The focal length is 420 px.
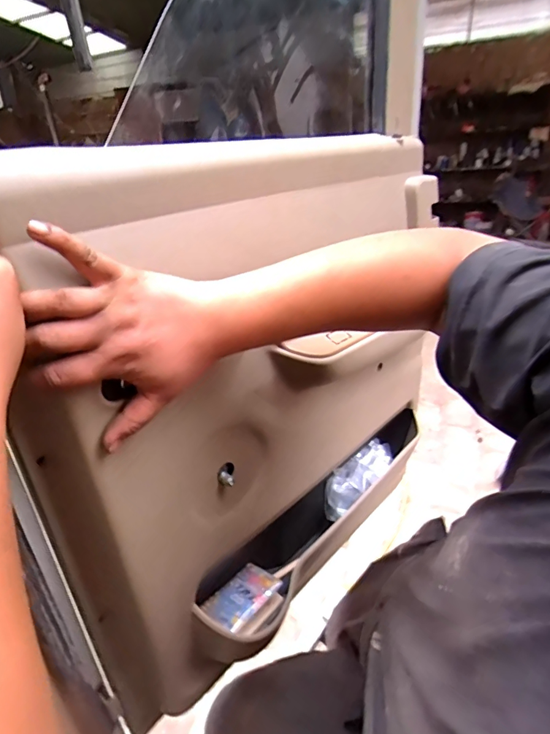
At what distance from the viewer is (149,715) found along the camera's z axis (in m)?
0.53

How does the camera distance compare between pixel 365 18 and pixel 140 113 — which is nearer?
pixel 140 113

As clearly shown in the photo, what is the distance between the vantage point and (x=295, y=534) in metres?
0.67

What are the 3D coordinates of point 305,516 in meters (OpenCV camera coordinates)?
(0.048, 0.238, 0.676)

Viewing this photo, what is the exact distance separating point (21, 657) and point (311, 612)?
94.2 centimetres

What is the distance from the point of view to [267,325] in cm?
34.9

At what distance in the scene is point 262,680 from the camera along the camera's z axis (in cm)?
62.6

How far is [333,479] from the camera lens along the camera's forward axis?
70.2 centimetres

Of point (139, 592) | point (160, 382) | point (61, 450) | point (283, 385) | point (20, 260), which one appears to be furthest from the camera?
point (283, 385)

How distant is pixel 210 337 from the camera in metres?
0.34

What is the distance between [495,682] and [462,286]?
0.836 ft

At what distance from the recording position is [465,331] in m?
0.33

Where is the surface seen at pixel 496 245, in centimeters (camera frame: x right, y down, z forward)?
(17.5, -9.6, 33.2)

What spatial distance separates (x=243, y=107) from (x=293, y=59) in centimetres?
10.0

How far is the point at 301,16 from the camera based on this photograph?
469 mm

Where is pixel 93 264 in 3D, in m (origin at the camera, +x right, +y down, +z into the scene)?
(-0.130, -0.074, 0.305)

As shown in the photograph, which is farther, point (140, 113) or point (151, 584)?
point (151, 584)

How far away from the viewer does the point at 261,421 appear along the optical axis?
493mm

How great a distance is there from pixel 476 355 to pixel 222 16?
38.5 centimetres

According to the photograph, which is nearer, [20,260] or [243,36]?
[20,260]

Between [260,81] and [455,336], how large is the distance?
1.108 ft

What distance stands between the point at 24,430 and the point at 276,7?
485 millimetres

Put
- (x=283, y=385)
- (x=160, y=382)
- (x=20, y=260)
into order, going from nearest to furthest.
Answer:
(x=20, y=260) < (x=160, y=382) < (x=283, y=385)
